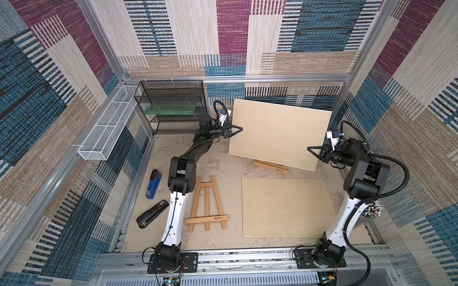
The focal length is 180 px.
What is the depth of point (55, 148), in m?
0.59
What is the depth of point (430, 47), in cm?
59.3
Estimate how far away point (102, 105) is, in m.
0.80
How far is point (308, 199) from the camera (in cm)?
92.5
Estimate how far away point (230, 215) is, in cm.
86.8
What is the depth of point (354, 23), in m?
0.78
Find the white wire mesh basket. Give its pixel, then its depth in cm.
(100, 139), 73.2 cm
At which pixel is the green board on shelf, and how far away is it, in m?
(155, 108), 1.007 m
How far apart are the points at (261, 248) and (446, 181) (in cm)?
68.5
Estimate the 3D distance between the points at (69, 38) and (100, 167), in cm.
49.8
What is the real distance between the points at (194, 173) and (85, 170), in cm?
43.2
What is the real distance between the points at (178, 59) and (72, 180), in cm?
67.4
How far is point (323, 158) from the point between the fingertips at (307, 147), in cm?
8.8
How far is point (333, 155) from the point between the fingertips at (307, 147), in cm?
11.6
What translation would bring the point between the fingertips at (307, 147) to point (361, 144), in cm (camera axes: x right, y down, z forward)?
14.7, -0.8, -16.0
